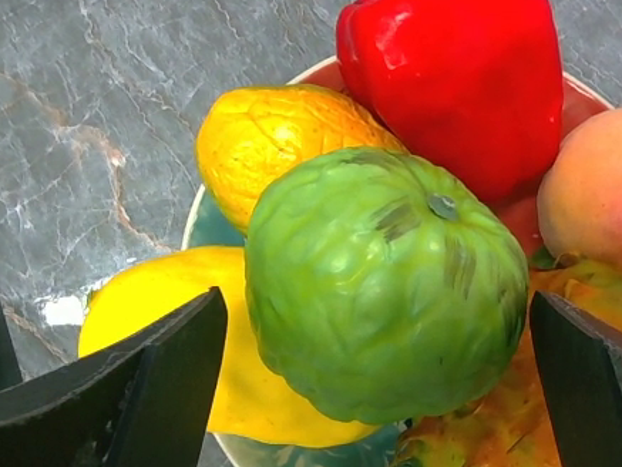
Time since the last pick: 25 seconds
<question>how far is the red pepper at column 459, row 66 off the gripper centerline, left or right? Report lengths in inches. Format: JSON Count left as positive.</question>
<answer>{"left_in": -1.0}</answer>
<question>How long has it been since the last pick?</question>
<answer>25 seconds</answer>
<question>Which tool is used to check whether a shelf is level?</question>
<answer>A spirit level</answer>
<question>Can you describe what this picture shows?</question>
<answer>Two dark gripper fingers are on either side of a bumpy green fruit, above a dish of red, yellow and orange produce on a grey marbled surface.</answer>
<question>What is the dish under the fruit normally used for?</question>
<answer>It is normally used for holding or serving food.</answer>
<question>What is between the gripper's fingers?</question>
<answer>A bumpy, round green fruit is between the gripper's fingers.</answer>
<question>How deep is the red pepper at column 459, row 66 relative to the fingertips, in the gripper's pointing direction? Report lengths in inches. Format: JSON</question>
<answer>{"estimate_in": 2.9}</answer>
